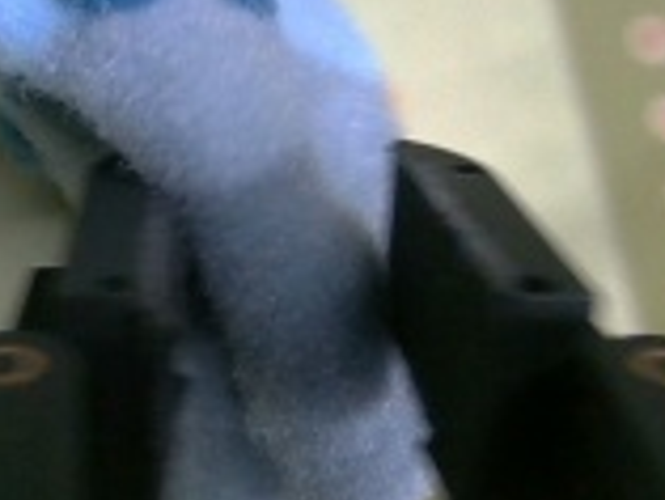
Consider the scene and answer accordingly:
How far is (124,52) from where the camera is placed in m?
0.081

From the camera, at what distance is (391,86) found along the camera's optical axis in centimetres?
17.2

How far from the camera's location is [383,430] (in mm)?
98

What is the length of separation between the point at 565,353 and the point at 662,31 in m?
0.114

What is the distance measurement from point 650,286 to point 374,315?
0.111 m

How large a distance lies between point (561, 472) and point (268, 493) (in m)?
0.031

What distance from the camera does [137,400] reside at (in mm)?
72

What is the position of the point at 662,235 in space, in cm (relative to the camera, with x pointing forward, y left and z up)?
(18.6, -6.2, 0.3)

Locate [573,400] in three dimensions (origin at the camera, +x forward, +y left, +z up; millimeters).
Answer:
(77, -19, -12)

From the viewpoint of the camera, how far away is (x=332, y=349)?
0.094 metres

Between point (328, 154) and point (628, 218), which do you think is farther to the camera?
point (628, 218)

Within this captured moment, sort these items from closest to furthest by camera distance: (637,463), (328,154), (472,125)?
(637,463) → (328,154) → (472,125)

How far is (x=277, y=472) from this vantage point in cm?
9.7

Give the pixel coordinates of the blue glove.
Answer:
[154,10]

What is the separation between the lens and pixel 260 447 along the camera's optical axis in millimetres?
96

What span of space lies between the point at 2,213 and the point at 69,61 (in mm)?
62

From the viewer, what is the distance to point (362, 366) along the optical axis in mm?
96

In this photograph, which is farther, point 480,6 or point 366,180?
point 480,6
